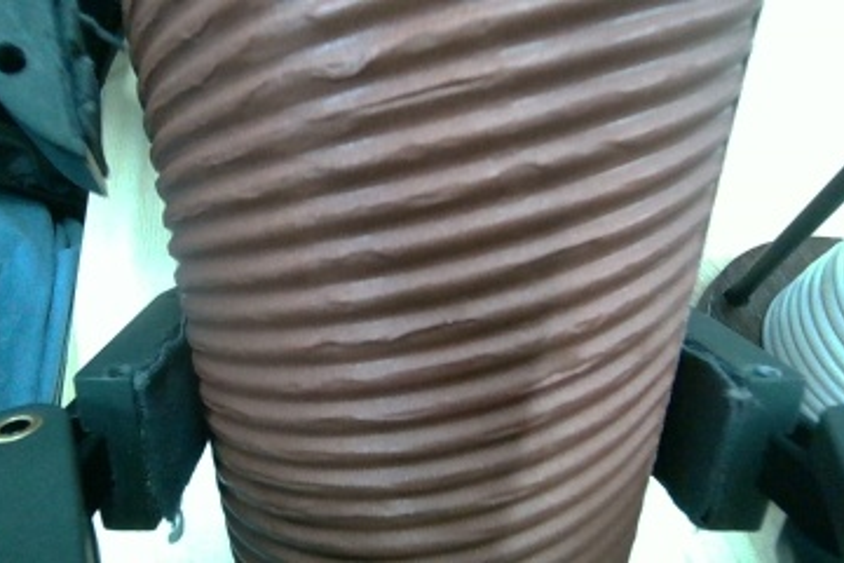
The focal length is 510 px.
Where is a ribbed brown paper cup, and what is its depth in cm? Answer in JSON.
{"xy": [439, 160], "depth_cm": 4.6}
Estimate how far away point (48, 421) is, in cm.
6.4
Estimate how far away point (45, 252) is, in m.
0.25
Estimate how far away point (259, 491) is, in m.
0.07
